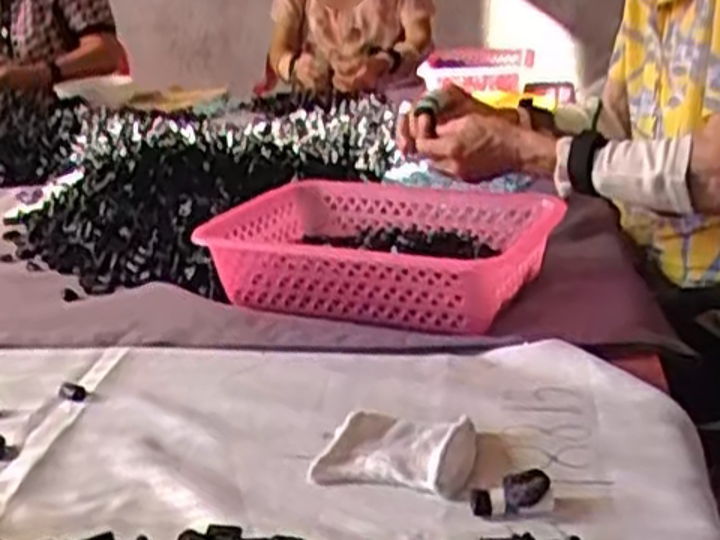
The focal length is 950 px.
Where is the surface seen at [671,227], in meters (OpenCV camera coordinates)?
(0.256, -0.035, 0.776)

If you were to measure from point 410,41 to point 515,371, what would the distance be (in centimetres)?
91.2

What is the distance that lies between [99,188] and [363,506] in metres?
0.599

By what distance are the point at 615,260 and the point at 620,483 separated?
285mm

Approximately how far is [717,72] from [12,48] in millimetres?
1525

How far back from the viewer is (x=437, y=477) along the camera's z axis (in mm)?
567

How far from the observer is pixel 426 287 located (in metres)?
0.726

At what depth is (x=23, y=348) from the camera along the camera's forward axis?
31.06 inches

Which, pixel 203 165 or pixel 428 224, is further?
pixel 203 165

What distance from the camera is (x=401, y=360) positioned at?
71.9 centimetres

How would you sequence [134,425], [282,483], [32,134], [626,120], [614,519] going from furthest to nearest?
[32,134], [626,120], [134,425], [282,483], [614,519]

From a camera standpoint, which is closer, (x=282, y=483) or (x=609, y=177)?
(x=282, y=483)

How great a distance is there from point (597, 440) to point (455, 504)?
0.102 meters

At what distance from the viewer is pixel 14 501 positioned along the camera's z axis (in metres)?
0.586

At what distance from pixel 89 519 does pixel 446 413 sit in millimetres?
241

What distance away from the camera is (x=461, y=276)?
2.311 ft

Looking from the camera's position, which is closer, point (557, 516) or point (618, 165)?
point (557, 516)

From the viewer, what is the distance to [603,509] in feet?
1.750

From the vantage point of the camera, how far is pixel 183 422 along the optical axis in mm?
677

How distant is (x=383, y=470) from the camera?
1.930 ft

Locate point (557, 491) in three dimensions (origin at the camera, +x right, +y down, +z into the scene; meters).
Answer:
(0.115, 0.129, 0.554)

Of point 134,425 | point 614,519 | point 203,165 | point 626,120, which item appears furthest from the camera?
point 203,165

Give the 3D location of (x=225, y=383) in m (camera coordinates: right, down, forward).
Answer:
(-0.101, 0.086, 0.726)
